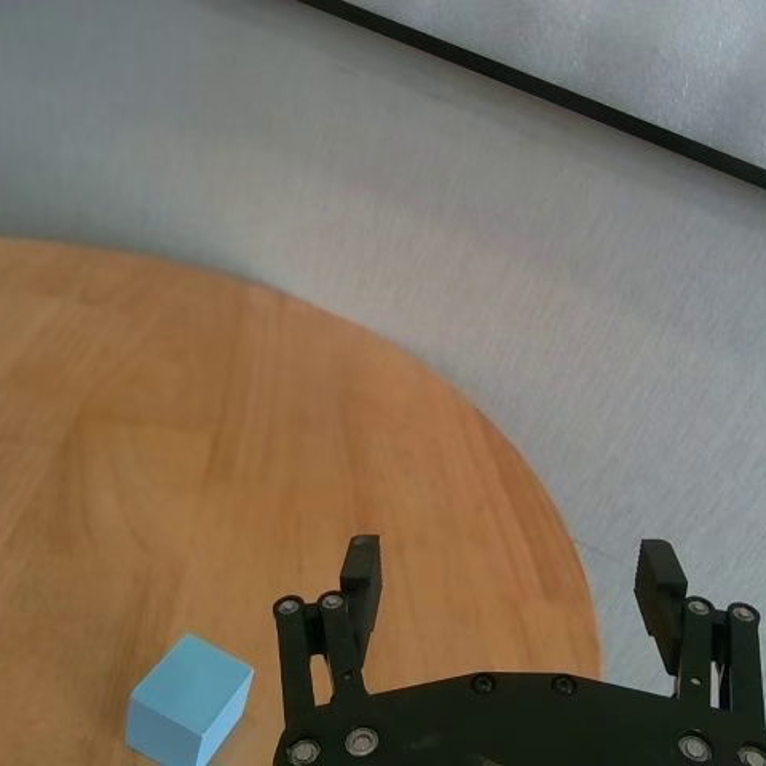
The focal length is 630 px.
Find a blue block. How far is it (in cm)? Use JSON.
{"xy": [187, 706], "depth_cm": 21.8}
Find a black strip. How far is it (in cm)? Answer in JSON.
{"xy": [482, 64], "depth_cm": 44.8}
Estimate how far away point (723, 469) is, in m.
0.546
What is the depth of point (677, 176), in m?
0.466
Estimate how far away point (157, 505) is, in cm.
32.9
